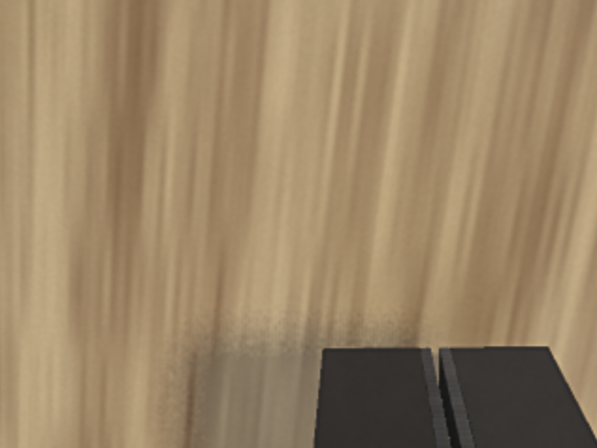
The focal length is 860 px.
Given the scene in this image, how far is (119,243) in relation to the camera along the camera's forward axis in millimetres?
129

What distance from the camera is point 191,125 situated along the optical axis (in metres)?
0.123

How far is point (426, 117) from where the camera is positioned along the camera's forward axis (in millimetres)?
119

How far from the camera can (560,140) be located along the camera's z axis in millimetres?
118

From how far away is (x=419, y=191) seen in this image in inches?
4.80
